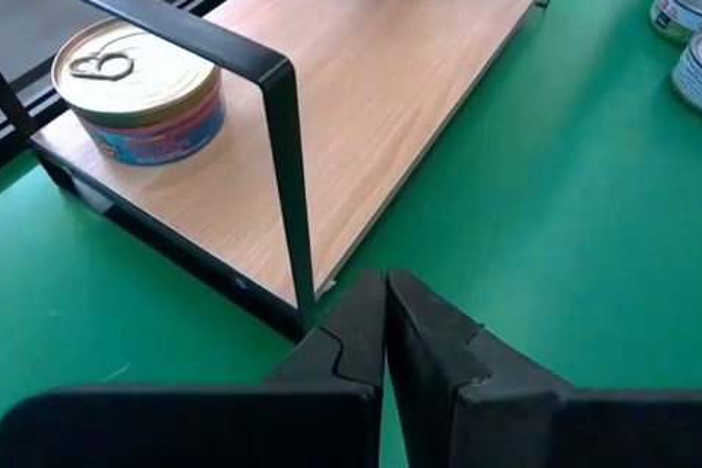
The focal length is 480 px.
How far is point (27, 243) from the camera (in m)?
0.29
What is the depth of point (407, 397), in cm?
8.1
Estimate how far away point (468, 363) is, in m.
0.06
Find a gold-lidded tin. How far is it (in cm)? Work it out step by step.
Pixel: (138, 85)
Opposite edges: (54, 59), (214, 134)
Span in the image = sqrt((214 - 54)^2 + (134 - 59)^2) = 177 px
Actual span: about 9.2 cm
Distance = focal length * actual span / span in the image = 480 * 9.2 / 177 = 24.9 cm
